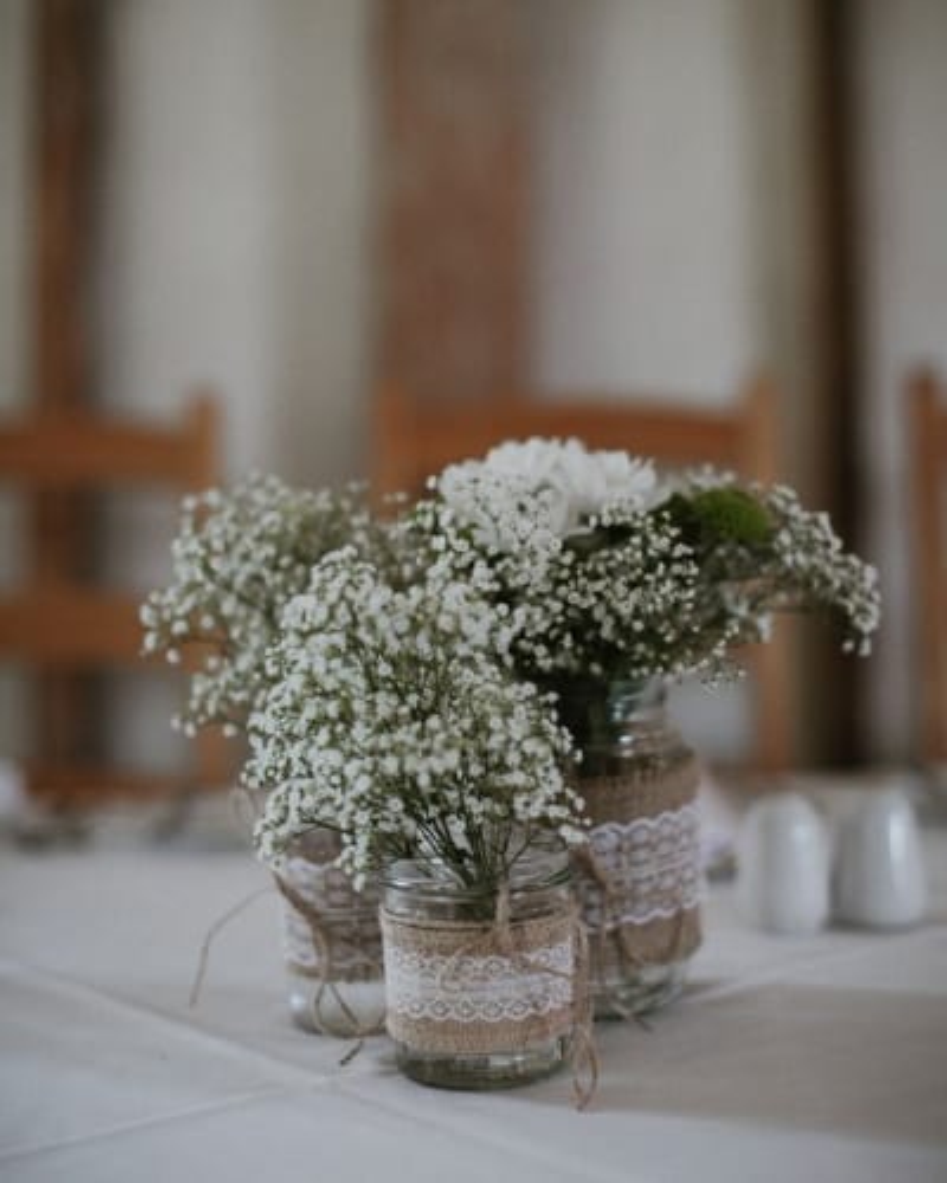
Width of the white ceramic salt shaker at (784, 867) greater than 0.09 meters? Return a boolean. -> false
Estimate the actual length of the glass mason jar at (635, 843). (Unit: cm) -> 14.4 centimeters
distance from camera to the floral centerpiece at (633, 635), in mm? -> 965 millimeters
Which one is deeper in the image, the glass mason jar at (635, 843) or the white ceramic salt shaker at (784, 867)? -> the white ceramic salt shaker
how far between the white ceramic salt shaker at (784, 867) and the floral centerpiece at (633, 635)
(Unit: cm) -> 24.6 centimeters
